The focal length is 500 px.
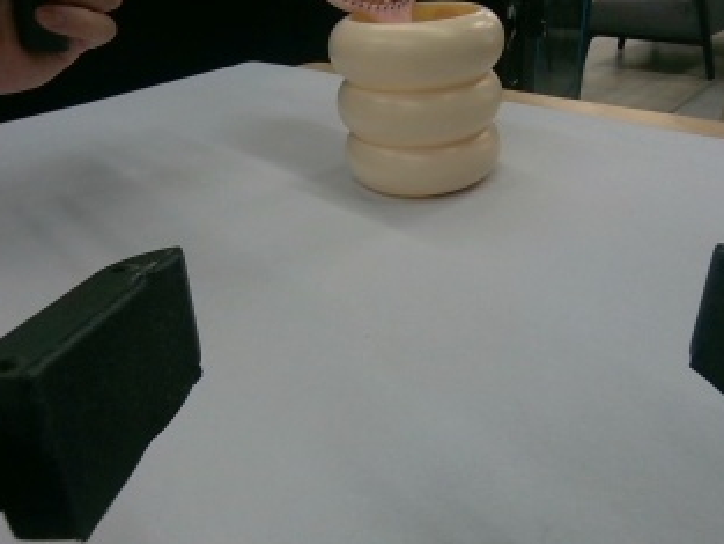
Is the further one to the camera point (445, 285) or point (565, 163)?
point (565, 163)

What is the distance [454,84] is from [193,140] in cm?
26.4

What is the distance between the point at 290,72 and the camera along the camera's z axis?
2.061 ft

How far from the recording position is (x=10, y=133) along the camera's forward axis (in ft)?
1.705

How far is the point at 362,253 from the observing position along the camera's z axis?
0.268 metres

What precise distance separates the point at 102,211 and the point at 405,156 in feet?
0.665

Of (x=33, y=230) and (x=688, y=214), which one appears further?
(x=33, y=230)

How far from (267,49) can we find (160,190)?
673mm

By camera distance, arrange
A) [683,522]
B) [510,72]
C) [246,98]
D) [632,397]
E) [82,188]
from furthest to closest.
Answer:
[510,72]
[246,98]
[82,188]
[632,397]
[683,522]

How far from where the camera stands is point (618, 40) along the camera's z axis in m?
3.601

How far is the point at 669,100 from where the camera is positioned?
2.480 meters

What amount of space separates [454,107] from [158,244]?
18.6 cm

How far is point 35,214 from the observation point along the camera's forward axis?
35.3 cm

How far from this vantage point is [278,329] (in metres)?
0.223

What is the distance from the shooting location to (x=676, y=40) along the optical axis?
273.6 centimetres

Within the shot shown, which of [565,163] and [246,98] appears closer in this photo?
[565,163]

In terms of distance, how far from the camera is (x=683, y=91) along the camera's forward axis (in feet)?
8.436

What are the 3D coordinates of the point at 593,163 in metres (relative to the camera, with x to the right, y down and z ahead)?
(0.158, -0.074, 0.329)

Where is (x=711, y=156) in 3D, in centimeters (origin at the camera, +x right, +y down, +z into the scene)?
(23.5, -7.8, 31.7)

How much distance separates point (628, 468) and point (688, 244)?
14.4cm

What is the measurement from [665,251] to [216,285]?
223 mm

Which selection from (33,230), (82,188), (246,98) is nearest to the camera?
(33,230)

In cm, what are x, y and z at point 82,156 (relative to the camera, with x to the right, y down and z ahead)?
(-23.2, -9.7, 44.1)
